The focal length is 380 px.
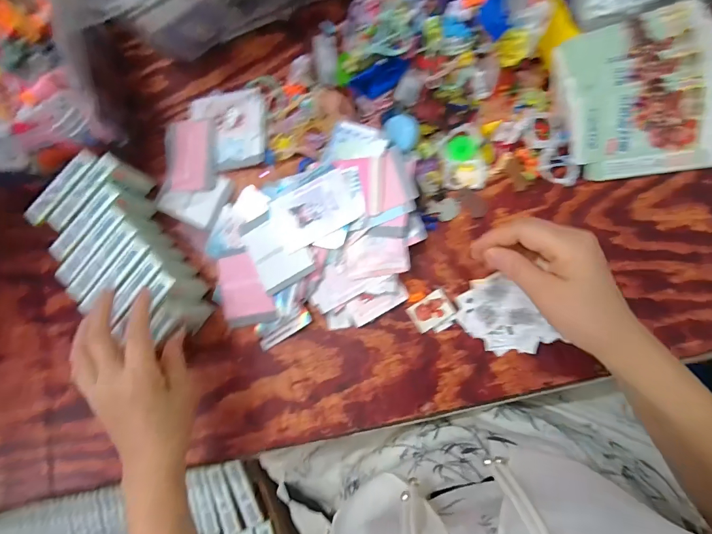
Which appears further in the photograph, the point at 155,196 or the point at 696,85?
the point at 155,196

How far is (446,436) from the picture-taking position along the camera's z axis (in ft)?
1.243

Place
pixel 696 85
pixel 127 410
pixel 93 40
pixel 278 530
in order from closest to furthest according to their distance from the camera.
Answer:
1. pixel 127 410
2. pixel 696 85
3. pixel 93 40
4. pixel 278 530

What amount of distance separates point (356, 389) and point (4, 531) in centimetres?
57.2

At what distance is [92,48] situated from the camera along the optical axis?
0.423 meters

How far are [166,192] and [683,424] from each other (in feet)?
1.780

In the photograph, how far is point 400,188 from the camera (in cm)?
39.4

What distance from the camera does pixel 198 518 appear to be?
0.504m

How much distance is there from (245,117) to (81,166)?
186 mm

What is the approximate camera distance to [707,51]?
14.06 inches

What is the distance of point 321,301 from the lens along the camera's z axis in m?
0.421

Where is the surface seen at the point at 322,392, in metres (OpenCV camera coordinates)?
(-0.036, 0.136, 0.415)

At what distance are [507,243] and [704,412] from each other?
0.182m

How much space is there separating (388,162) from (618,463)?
37.2 centimetres

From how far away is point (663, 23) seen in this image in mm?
356

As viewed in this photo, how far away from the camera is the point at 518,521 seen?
226mm

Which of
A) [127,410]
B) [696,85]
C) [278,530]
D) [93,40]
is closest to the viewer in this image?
[127,410]

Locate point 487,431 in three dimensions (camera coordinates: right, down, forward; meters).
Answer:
(0.123, 0.154, 0.358)

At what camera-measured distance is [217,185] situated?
1.512ft

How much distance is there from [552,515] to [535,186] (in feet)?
0.997

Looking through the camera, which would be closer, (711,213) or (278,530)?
(711,213)

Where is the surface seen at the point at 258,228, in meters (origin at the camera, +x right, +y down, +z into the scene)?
(-0.109, -0.043, 0.428)
